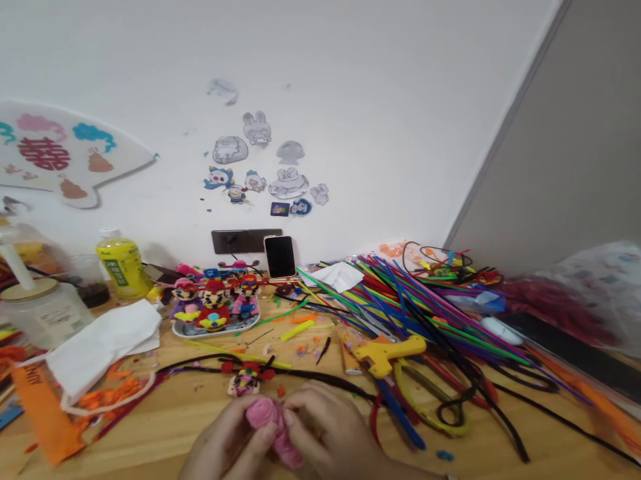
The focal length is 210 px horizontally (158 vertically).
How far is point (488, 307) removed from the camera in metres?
0.471

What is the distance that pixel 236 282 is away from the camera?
1.132 feet

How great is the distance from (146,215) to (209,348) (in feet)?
1.254

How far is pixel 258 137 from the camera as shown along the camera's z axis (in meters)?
0.408

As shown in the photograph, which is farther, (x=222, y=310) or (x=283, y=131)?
(x=283, y=131)

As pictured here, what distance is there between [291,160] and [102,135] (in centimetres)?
34.2

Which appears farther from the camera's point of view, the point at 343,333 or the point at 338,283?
the point at 338,283

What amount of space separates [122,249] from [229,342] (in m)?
0.306

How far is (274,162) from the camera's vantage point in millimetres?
444

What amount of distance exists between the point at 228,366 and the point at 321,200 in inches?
17.95

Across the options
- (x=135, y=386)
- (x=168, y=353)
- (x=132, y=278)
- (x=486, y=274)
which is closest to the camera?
(x=135, y=386)

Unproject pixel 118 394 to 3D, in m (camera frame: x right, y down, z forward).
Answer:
(-0.258, 0.261, 0.243)

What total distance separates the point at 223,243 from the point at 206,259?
0.076m

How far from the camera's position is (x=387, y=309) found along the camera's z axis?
1.415 ft

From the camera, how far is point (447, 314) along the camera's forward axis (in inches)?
16.94

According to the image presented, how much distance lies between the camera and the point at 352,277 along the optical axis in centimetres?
48.7

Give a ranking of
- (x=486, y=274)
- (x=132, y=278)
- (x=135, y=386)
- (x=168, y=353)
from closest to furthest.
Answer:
(x=135, y=386)
(x=168, y=353)
(x=132, y=278)
(x=486, y=274)

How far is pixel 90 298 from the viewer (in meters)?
0.382

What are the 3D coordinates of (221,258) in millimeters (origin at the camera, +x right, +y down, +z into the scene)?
(-257, 63, 522)

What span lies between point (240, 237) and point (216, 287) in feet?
0.703

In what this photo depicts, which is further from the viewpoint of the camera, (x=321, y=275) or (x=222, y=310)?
(x=321, y=275)

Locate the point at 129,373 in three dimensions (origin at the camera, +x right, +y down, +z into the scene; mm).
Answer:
(-273, 253, 274)

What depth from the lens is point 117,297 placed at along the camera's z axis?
0.419 meters
